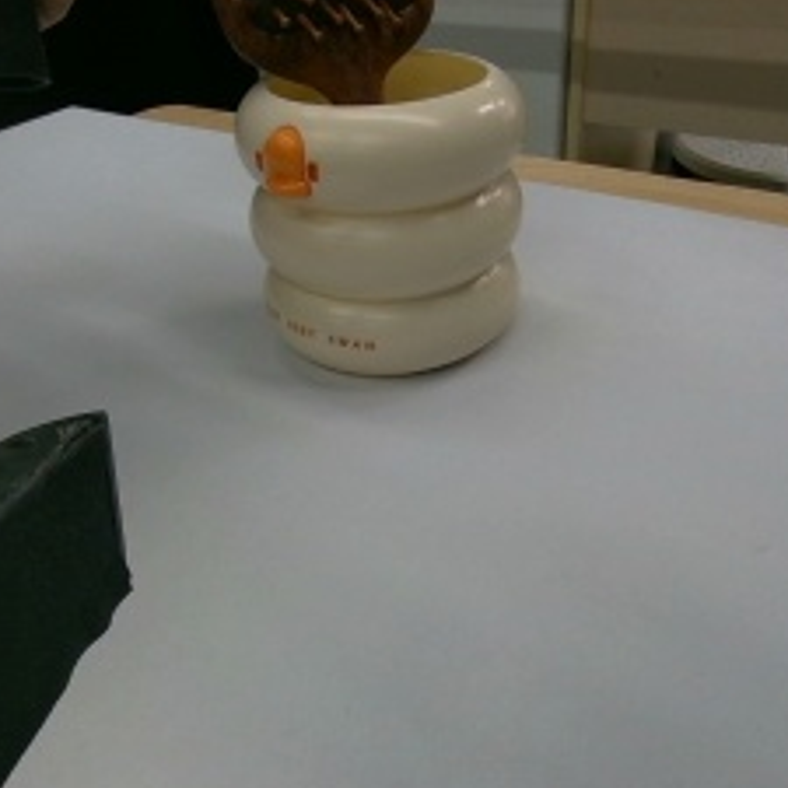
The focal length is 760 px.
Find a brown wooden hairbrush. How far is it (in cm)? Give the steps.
Pixel: (320, 26)
Opposite edges: (229, 38), (418, 38)
Apparent size = 418 − 229 = 189 px
True size ≈ 6.6 cm
Depth = focal length × true size ÷ apparent size = 760 × 6.6 ÷ 189 = 26.5 cm
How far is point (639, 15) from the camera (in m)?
1.336
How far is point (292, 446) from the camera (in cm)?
26.2
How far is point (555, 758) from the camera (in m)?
0.168
